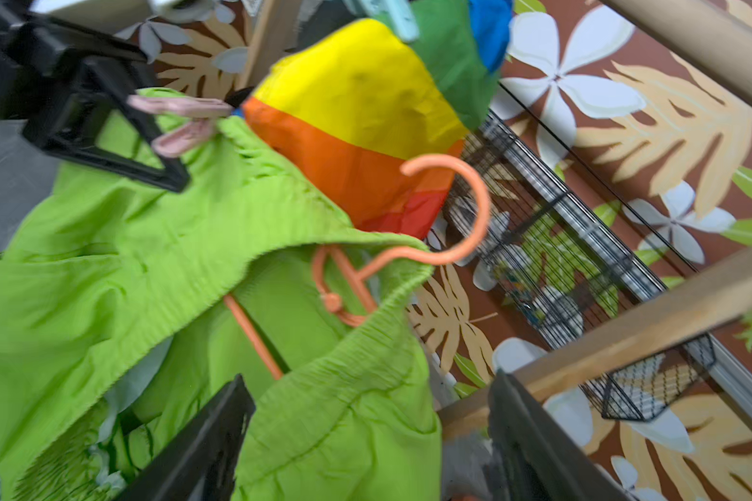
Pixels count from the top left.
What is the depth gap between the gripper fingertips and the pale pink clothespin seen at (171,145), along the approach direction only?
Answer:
0.120 m
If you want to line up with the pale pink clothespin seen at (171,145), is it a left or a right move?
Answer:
left
